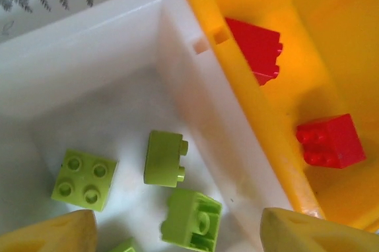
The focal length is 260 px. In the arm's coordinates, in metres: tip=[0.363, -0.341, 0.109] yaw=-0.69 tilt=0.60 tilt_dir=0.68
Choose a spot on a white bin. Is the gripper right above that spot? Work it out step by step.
White bin: at (92, 73)
Where the gripper would land: (161, 191)
Offset right in the image ≈ -0.042 m
Offset up in the image ≈ 0.072 m
Image right, in the arm's axes = (cos(yaw), sin(yaw)) = (cos(-0.69), sin(-0.69)) = (0.771, -0.637)
Image up, in the arm's axes = (-sin(yaw), cos(yaw)) = (0.637, 0.771)
Move = offset right × image right + offset up × image up = -0.042 × (0.771, -0.637) + 0.072 × (0.637, 0.771) = (0.013, 0.082) m
Goal = tip + move = (0.363, -0.341) + (0.013, 0.082) = (0.376, -0.259) m
Length of the move = √(0.013² + 0.082²) = 0.083 m
Lined up (within 0.02 m)? 0.083 ≥ 0.02, so no
